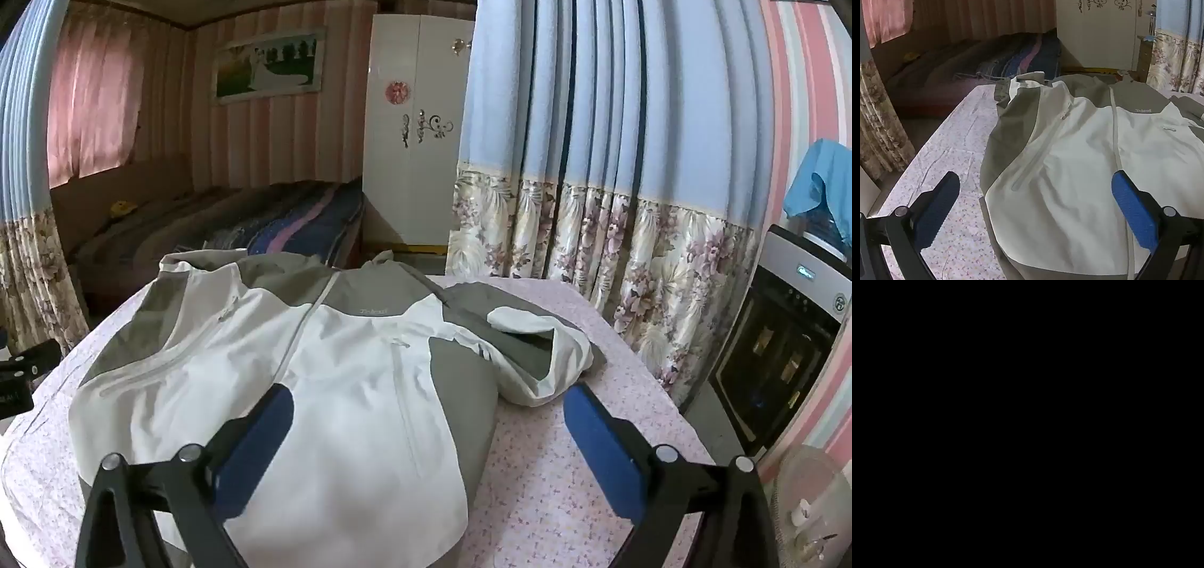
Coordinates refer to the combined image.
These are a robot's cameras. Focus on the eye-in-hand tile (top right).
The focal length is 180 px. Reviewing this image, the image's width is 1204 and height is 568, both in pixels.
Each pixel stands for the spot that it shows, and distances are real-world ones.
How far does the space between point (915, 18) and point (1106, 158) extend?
10.861 ft

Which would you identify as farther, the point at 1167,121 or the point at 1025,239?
the point at 1167,121

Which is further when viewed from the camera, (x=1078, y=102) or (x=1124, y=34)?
(x=1124, y=34)

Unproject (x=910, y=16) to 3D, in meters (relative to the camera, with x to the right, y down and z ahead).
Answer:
(-1.930, -1.860, 1.937)

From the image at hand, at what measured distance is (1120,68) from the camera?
7.933 feet

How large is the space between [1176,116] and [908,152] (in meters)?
1.582

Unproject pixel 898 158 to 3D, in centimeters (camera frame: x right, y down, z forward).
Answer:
(-103.0, 16.6, 115.1)

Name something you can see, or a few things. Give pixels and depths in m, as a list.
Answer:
- pink flowered cloth (950, 156): 0.400 m
- bed (974, 61): 1.647 m

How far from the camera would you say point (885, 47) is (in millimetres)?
1663

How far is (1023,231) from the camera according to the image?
0.663 feet

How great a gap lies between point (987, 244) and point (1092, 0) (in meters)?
2.731

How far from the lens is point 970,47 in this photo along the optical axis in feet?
7.494

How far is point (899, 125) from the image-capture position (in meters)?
1.101

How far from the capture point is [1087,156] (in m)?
0.327

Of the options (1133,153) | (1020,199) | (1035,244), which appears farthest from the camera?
(1133,153)

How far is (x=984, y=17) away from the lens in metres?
2.703

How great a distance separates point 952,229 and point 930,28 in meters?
3.422

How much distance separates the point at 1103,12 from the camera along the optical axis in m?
1.947
